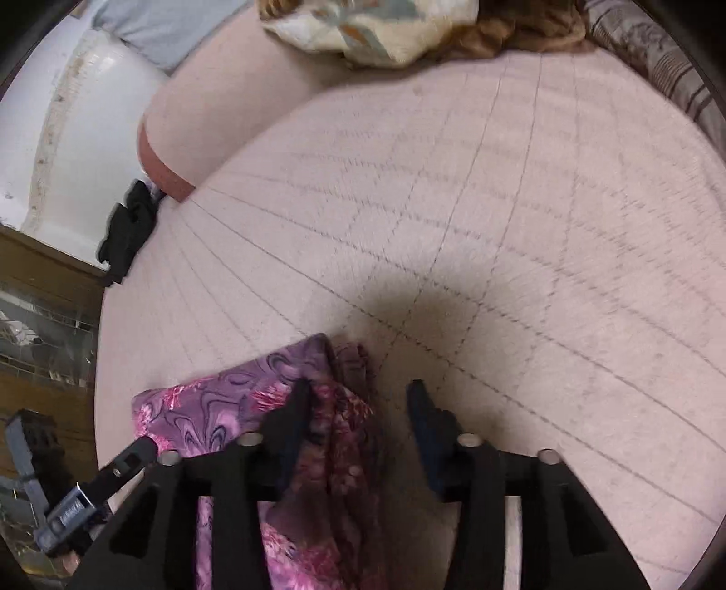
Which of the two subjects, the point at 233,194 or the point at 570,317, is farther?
the point at 233,194

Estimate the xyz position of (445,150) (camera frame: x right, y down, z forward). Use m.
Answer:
(0.063, -0.117, 0.169)

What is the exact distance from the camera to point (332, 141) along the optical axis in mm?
239

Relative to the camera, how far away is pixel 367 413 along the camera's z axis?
0.433 ft

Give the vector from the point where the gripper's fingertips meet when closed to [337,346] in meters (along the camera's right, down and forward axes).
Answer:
(-0.013, -0.017, 0.040)

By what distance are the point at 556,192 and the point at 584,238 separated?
0.034 m

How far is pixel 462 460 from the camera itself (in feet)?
0.231

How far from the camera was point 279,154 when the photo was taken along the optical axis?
0.948ft

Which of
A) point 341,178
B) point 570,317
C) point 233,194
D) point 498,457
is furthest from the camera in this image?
point 233,194

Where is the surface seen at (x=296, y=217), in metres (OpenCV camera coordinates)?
(-0.053, -0.083, 0.228)

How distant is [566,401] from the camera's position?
9.7 cm

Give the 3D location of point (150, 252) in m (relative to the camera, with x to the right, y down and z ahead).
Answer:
(-0.427, -0.128, 0.453)

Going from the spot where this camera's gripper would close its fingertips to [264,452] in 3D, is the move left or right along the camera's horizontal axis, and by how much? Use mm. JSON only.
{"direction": "left", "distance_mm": 29}

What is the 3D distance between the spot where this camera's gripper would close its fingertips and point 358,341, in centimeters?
3.9

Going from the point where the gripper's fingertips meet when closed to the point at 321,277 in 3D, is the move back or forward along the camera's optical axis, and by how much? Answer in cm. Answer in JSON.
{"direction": "forward", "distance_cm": 6.3}

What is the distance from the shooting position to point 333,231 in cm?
19.9

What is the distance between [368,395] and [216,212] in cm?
32.6

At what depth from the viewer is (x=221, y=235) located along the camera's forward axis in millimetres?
292

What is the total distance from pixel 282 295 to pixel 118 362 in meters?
0.486

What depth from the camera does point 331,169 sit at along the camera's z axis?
0.225 meters

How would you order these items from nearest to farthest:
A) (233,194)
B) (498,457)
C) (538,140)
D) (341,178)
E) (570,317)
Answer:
1. (498,457)
2. (570,317)
3. (538,140)
4. (341,178)
5. (233,194)

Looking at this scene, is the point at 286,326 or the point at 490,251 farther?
the point at 286,326

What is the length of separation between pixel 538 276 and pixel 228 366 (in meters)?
0.230

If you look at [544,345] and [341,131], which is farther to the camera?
[341,131]

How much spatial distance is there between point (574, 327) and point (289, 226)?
0.219 metres

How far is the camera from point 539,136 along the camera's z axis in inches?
5.20

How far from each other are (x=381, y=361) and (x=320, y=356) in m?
0.033
